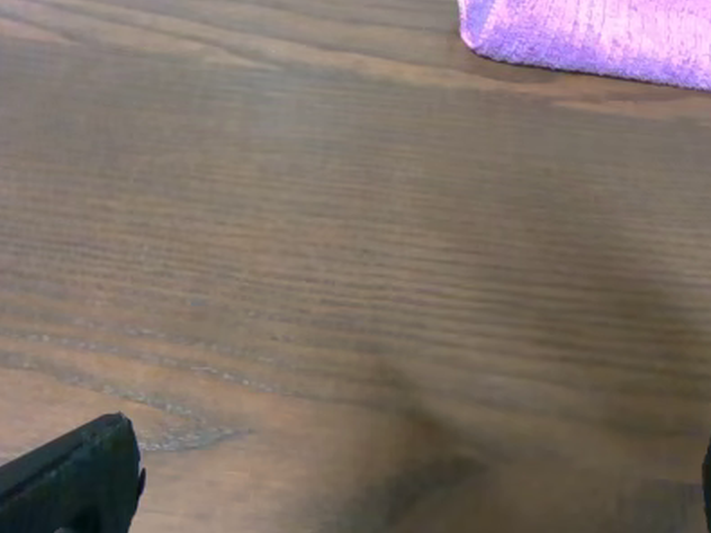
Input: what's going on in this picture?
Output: a gripper's dark fingertips show at the bottom edges over a brown wood-grain surface, with part of a purple cloth at the top right.
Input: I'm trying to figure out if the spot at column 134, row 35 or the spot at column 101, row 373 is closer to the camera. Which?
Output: the spot at column 101, row 373
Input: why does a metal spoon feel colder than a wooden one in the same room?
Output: metal conducts heat away from your hand faster than wood does.
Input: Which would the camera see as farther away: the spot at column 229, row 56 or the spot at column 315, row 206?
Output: the spot at column 229, row 56
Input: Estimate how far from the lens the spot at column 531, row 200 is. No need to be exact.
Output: 25 centimeters
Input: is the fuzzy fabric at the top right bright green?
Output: no, the fabric at the top right is purple.
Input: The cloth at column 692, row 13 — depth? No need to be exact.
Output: 27 centimeters
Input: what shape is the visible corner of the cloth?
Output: rounded
